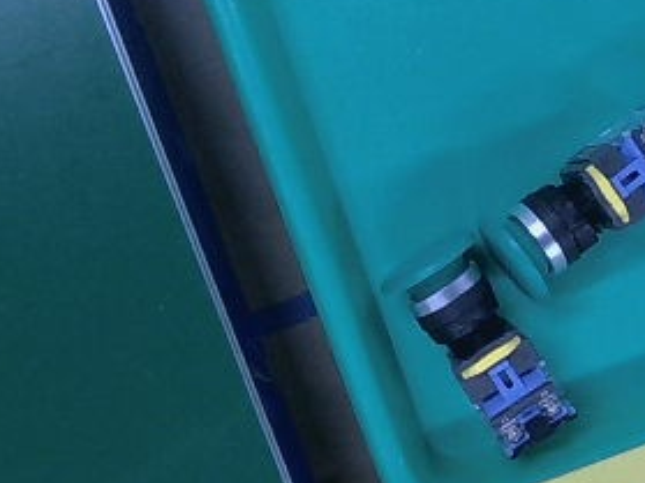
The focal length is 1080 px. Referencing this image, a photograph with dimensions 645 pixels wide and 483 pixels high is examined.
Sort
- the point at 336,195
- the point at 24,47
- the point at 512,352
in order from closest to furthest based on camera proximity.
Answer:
the point at 24,47 → the point at 512,352 → the point at 336,195

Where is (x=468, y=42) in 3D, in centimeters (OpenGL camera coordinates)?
(5.4, 7.4, -39.9)

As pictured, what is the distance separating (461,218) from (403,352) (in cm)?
5.5

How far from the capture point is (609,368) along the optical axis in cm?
40.6

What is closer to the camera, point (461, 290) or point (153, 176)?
point (153, 176)

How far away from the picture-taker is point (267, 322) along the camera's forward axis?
40.6 cm

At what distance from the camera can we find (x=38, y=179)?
1.096 feet

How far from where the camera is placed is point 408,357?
407mm

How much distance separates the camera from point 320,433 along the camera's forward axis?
40.8 centimetres

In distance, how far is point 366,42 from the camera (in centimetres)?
39.9

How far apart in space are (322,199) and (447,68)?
0.225 ft

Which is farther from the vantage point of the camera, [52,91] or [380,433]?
[380,433]

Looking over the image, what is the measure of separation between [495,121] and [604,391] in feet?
0.367

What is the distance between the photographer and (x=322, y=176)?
39.4cm

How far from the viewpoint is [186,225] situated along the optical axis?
1.101 feet

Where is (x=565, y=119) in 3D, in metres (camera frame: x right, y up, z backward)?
(0.091, 0.046, -0.401)

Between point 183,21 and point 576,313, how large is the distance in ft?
0.594

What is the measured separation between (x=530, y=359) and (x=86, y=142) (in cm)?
16.5

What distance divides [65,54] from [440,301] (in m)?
0.145

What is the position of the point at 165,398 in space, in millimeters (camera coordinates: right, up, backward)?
(-48, -49, -337)

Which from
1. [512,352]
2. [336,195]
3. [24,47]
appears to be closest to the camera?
[24,47]

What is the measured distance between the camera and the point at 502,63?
399 mm

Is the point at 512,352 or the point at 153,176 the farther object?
the point at 512,352
